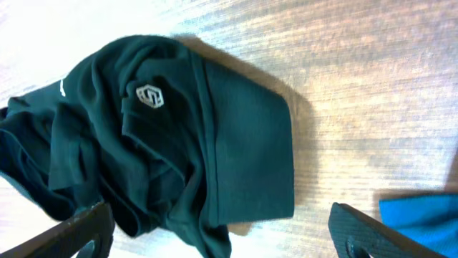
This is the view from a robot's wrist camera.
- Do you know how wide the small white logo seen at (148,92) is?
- 20 millimetres
